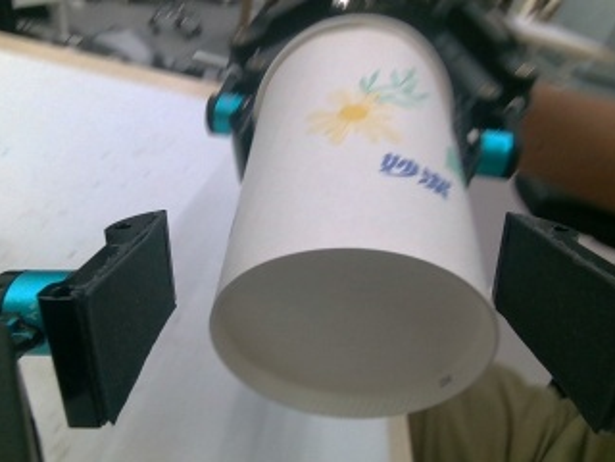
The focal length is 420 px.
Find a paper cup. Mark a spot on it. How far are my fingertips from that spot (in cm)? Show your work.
Where the fingertips would meet: pixel (331, 258), depth: about 11.4 cm
Paper cup: pixel (354, 322), depth: about 9.1 cm
Forward = object depth - fingertip depth = 9.1 - 11.4 = -2.3 cm
Right of the fingertips: about 0.3 cm
Down from the fingertips: about 1.3 cm
Distance = sqrt(forward^2 + right^2 + down^2) = sqrt((-2.3)^2 + 0.3^2 + 1.3^2) = 2.7 cm
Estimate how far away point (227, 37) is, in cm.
316.8
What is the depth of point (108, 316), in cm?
7.4
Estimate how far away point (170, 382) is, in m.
0.205
